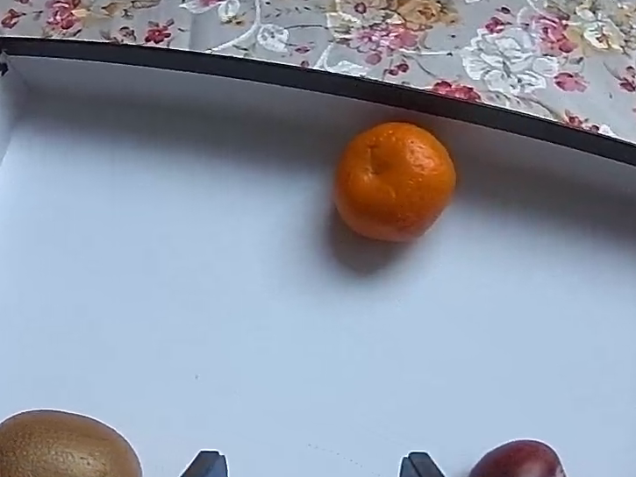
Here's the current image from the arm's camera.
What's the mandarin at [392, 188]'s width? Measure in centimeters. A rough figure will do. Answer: 4 centimeters.
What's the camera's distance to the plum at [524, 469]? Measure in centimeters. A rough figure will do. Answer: 20 centimeters.
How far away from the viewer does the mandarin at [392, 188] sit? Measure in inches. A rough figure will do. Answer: 8 inches.
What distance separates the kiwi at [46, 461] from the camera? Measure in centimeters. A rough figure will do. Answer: 19 centimeters.
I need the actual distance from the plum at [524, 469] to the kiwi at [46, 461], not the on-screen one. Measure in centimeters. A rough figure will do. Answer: 15 centimeters.
